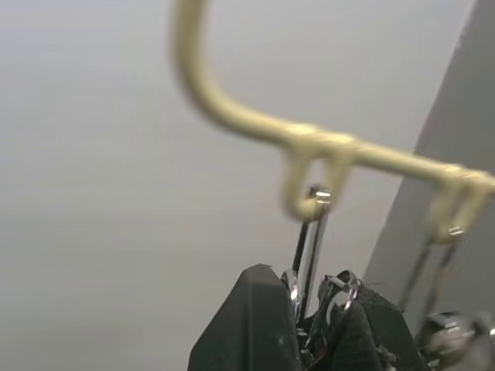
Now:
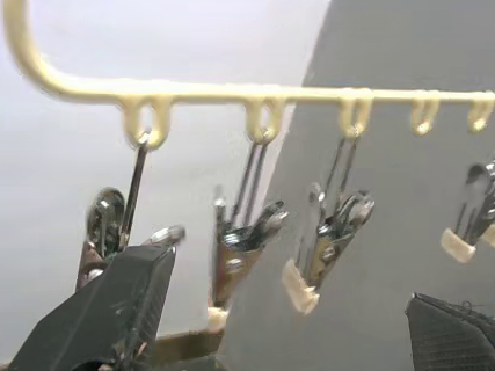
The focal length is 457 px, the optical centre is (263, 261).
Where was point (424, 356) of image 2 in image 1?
on the gripper
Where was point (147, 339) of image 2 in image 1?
on the gripper
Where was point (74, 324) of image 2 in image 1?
on the gripper
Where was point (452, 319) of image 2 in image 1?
on the gripper
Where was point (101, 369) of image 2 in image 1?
on the gripper
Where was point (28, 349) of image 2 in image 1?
on the gripper
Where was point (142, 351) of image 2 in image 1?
on the gripper
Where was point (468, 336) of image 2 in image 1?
on the gripper
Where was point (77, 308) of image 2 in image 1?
on the gripper
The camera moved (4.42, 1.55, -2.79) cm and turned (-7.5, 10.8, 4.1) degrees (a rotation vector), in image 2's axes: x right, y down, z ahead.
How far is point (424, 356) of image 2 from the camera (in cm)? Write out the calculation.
Same point in image 1: it moves with the camera, so can't triangulate
Depth by eye ≈ 9.7 cm
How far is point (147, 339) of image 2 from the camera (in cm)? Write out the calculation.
Same point in image 1: it moves with the camera, so can't triangulate
Depth by eye ≈ 7.7 cm
